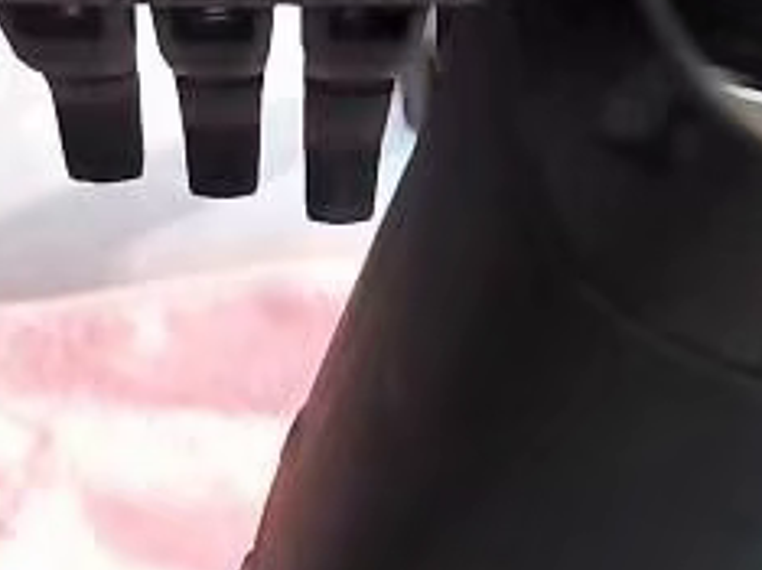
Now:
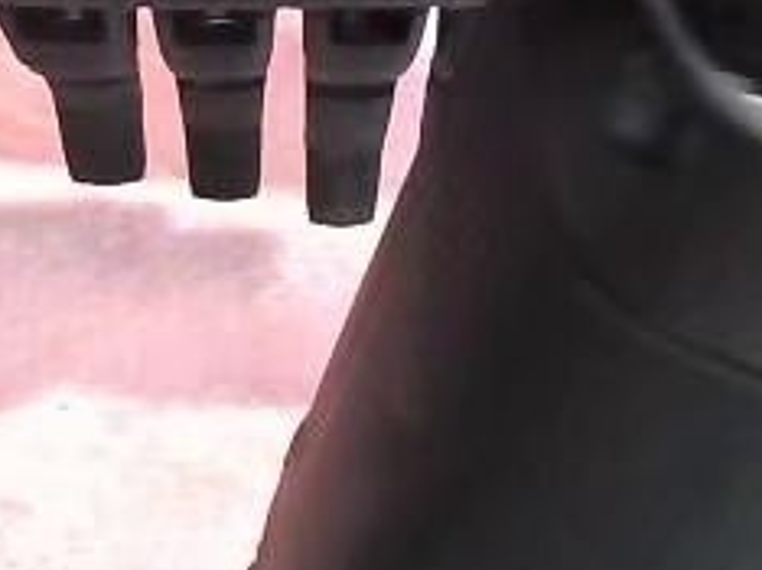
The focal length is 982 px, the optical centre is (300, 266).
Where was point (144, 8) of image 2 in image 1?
on the gripper
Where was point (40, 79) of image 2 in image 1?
on the gripper
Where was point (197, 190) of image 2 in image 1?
on the gripper
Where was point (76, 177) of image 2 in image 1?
on the gripper
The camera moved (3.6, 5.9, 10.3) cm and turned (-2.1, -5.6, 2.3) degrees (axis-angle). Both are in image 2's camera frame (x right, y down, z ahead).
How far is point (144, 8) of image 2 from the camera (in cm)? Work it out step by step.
Same point in image 1: it moves with the camera, so can't triangulate
Depth ≈ 7.8 cm
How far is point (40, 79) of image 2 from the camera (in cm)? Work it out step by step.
Same point in image 1: it moves with the camera, so can't triangulate
Depth ≈ 6.0 cm
